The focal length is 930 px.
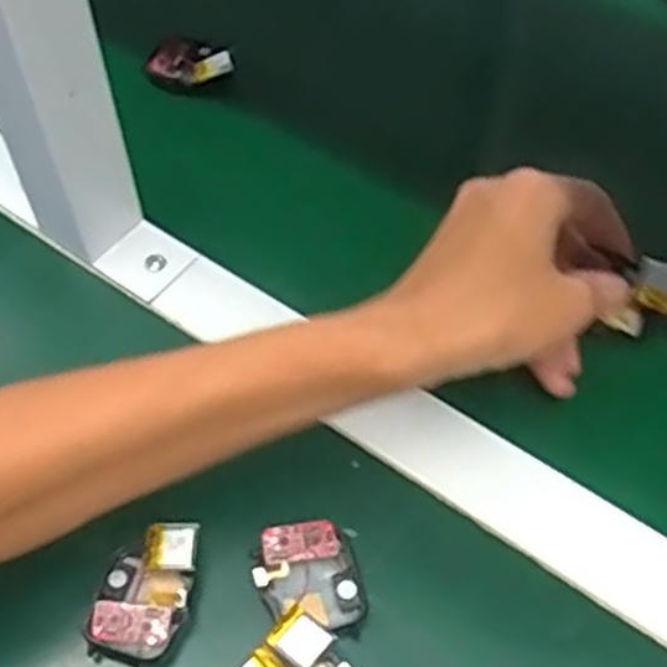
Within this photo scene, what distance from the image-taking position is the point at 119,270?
0.47 metres

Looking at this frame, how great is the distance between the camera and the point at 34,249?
48.9 cm

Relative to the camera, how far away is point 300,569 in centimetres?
37.5

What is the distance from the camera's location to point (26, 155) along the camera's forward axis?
43.9cm

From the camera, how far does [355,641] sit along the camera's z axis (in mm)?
373

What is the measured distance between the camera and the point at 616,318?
450 millimetres

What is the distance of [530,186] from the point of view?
39.3cm

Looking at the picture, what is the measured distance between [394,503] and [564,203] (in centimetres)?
14.6

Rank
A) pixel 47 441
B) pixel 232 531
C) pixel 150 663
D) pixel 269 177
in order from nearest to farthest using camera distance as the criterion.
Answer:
pixel 47 441 → pixel 150 663 → pixel 232 531 → pixel 269 177

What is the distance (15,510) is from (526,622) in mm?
202

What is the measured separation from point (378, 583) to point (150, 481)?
4.14 inches

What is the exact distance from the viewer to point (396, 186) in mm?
592

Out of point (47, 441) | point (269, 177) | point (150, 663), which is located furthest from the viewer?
point (269, 177)

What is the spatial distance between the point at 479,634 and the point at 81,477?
0.552 feet

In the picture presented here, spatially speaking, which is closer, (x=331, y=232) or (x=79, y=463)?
(x=79, y=463)

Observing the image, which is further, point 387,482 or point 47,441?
point 387,482

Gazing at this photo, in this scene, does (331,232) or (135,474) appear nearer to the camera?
(135,474)

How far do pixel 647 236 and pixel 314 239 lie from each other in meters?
0.77

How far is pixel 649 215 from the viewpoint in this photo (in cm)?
120.9

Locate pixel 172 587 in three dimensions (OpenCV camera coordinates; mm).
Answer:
(-65, 102, 369)

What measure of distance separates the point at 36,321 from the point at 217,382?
17.8 centimetres

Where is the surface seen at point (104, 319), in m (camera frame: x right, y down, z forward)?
(-0.118, -0.007, 0.478)

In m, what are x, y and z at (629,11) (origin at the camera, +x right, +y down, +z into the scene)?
(0.181, -0.197, 0.593)
